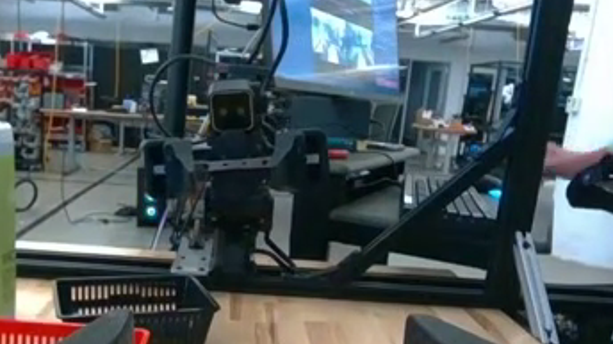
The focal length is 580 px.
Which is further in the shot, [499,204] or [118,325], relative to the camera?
[499,204]

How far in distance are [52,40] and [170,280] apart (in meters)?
3.75

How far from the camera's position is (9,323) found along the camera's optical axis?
42.0 cm

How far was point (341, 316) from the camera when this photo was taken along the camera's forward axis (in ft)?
1.85

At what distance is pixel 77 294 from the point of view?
1.659 feet

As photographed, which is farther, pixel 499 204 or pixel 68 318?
pixel 499 204

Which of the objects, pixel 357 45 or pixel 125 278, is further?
pixel 357 45

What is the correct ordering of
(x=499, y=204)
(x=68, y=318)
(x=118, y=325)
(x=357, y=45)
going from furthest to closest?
1. (x=357, y=45)
2. (x=499, y=204)
3. (x=68, y=318)
4. (x=118, y=325)

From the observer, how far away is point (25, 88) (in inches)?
145.83

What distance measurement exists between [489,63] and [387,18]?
320.7 cm

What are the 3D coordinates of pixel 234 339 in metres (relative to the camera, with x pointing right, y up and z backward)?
(-0.063, -0.146, -0.490)

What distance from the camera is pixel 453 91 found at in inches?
156.85

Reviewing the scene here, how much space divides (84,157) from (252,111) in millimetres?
3702

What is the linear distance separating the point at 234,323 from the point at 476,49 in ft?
12.59

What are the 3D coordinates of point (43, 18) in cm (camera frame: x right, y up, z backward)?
(-186.4, 109.1, -398.5)

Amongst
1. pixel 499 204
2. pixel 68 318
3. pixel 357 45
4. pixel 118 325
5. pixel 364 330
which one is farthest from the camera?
pixel 357 45

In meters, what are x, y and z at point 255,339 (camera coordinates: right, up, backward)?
(-0.045, -0.147, -0.495)

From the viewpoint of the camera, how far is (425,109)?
13.087 feet

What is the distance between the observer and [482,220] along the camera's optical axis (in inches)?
31.75

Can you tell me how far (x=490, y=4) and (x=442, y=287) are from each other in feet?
12.05

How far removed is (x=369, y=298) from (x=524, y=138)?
27.4 centimetres

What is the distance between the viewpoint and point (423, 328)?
102 mm

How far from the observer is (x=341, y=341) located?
51.1cm
